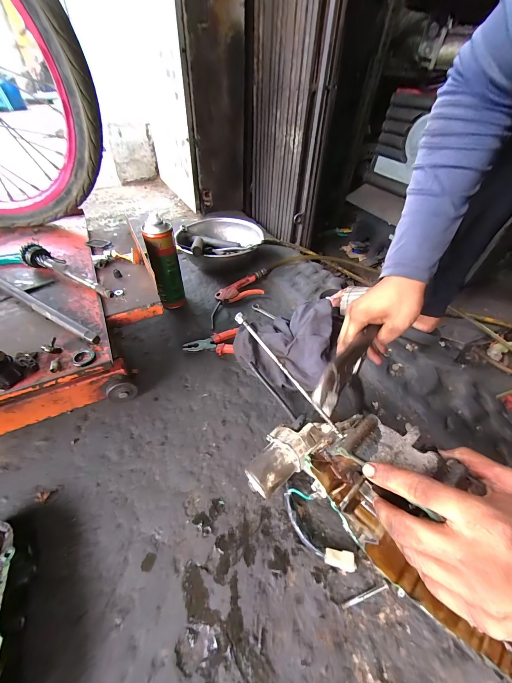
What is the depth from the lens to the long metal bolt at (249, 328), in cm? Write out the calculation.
Opposite edges: (236, 314), (340, 437)
Actual size across the line of sight ≈ 18.8 cm
Size in the image = √((340 - 236)² + (437 - 314)²) = 161 px
Focal length ≈ 260 px
Distance from the camera = focal length · actual size / size in the image = 260 · 18.8 / 161 = 30.4 cm
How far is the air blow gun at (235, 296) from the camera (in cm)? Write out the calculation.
Opposite edges: (211, 313), (268, 272)
Actual size across the line of sight ≈ 19.0 cm
Size in the image = √((268 - 211)² + (313 - 272)²) = 70 px
Distance from the camera = focal length · actual size / size in the image = 260 · 19.0 / 70 = 70.6 cm
